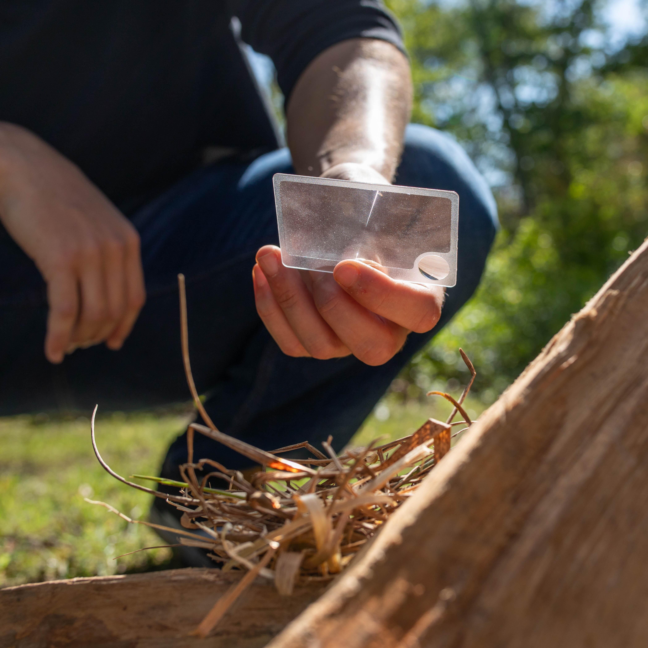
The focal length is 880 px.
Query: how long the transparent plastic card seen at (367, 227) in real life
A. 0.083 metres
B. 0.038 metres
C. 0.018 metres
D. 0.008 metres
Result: A. 0.083 metres
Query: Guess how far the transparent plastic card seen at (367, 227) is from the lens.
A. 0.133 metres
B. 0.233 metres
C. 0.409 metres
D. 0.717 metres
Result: C. 0.409 metres
